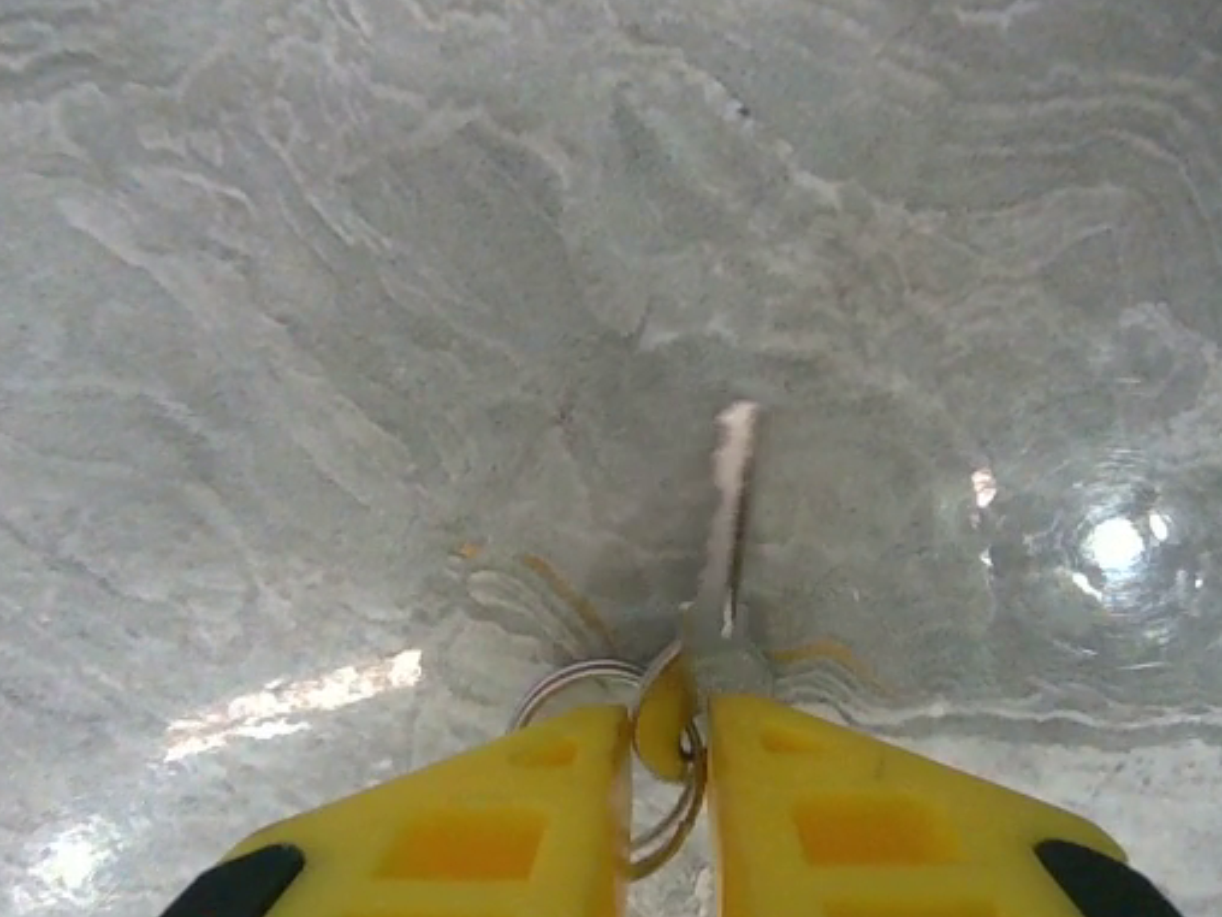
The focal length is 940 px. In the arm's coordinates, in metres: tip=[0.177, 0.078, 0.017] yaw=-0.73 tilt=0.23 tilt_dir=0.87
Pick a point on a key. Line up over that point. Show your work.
Key: at (730, 506)
Spot straight below the gripper: (672, 722)
Gap right in the image ≈ 0.006 m
Gap up in the image ≈ 0.023 m
Image right, in the arm's axes = (cos(yaw), sin(yaw)) = (cos(-0.73), sin(-0.73)) = (0.745, -0.667)
Image up, in the arm's axes = (-sin(yaw), cos(yaw)) = (0.667, 0.745)
Move = gap right × image right + gap up × image up = 0.006 × (0.745, -0.667) + 0.023 × (0.667, 0.745) = (0.020, 0.013) m
New position = tip + move = (0.177, 0.078) + (0.020, 0.013) = (0.197, 0.091) m
Length of the move = √(0.020² + 0.013²) = 0.024 m
Already lined up (within 0.02 m)? 0.024 ≥ 0.02, so no
